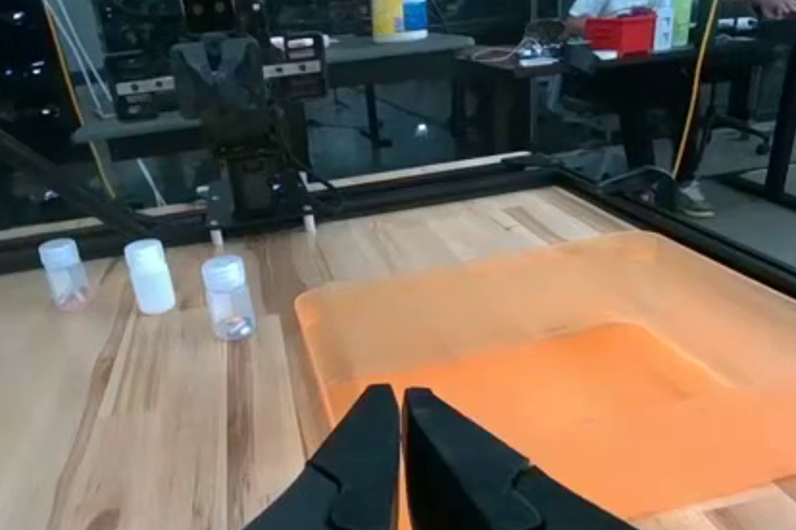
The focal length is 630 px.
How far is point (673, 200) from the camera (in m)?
0.634
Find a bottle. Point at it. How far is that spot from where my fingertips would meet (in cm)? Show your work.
Where the fingertips would meet: at (406, 411), depth ≈ 10.9 cm
Bottle: at (223, 271), depth ≈ 47.8 cm
Forward = object depth - fingertip depth = 47.8 - 10.9 = 36.9 cm
Right of the fingertips ≈ -10.3 cm
Down from the fingertips ≈ -4.4 cm
Straight-line distance = √(forward² + right² + down²) = √(36.9² + (-10.3)² + (-4.4)²) = 38.6 cm
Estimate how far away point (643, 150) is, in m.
2.735
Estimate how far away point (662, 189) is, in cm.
64.4
